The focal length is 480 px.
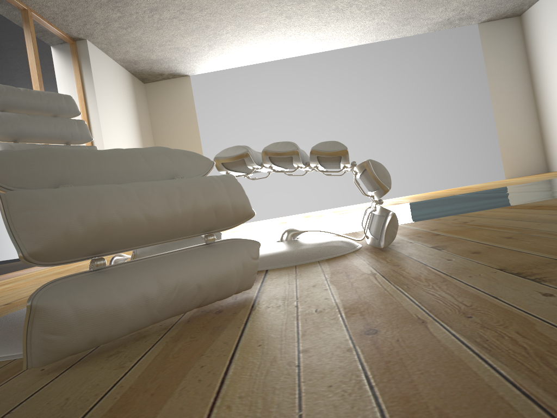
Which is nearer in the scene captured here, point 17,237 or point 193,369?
point 193,369

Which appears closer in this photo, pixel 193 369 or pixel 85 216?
pixel 193 369

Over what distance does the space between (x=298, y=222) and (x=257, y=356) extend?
3939 millimetres

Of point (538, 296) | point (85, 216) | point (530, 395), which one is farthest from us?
point (85, 216)

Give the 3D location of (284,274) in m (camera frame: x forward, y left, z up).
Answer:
(1.43, -0.02, -0.24)

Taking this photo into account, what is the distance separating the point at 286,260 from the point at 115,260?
890mm

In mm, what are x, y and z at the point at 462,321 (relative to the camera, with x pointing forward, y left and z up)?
(680, -260, -180)

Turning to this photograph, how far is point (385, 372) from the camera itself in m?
0.54

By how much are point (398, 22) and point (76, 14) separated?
424 cm

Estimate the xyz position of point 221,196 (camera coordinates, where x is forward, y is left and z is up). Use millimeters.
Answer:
(1074, 127, -5)

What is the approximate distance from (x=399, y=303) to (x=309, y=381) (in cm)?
34

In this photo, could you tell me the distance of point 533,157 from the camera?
741cm

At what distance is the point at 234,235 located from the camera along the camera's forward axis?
4.31 m

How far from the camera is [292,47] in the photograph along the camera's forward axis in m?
7.08

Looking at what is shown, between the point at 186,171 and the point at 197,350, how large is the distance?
0.51 meters

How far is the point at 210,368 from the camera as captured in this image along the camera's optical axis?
0.67 metres

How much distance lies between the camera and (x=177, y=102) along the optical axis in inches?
300

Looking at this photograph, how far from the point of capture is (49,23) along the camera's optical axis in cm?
495

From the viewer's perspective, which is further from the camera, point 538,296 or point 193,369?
point 538,296

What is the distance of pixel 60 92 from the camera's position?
4.99 metres

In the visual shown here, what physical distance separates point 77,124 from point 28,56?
2547mm

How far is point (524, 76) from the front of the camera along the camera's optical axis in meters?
7.43

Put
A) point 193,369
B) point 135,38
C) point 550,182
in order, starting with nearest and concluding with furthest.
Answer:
point 193,369, point 550,182, point 135,38
